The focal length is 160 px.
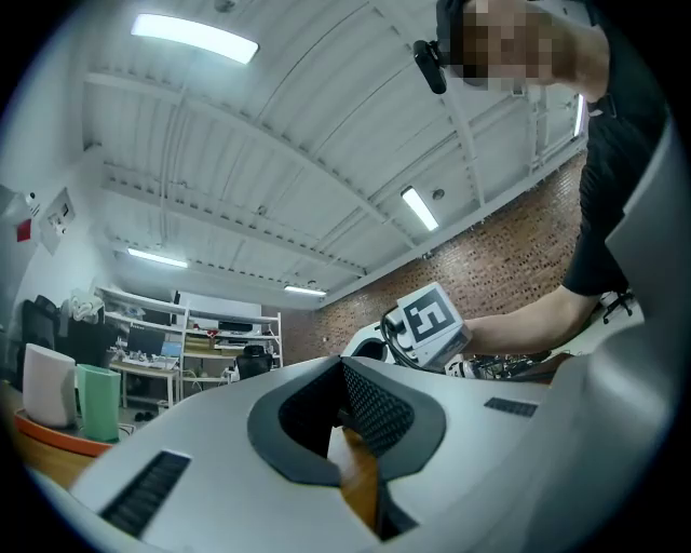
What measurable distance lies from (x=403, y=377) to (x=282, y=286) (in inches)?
223.18

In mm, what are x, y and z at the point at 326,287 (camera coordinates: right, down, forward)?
(-686, 504, 6153)

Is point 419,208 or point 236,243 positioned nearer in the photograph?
point 419,208

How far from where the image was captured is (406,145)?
6.676 feet

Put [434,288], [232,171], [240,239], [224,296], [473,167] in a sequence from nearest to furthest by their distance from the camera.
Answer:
1. [434,288]
2. [232,171]
3. [473,167]
4. [240,239]
5. [224,296]

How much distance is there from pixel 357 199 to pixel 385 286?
3.010 metres

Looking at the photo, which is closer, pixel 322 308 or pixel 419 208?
pixel 419 208

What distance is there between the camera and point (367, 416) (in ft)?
0.239

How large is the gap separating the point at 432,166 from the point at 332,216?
7.028ft

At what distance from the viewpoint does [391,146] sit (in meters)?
2.042

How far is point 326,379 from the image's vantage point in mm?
87

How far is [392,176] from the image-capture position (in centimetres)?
255.4

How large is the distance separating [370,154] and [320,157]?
0.773 metres

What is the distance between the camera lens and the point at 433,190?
2929 millimetres

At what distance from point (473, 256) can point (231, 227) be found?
18.247 ft

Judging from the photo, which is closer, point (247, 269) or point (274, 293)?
point (247, 269)

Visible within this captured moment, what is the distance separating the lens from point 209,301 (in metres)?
4.798

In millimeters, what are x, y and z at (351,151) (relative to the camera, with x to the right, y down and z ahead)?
(102, -1819, 2066)

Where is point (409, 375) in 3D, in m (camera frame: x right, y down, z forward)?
(0.034, 0.053, 0.075)

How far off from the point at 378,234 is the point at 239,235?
123.42 inches

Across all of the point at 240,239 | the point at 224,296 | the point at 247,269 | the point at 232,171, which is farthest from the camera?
the point at 224,296

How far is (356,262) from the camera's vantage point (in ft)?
16.459

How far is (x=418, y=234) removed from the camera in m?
4.256
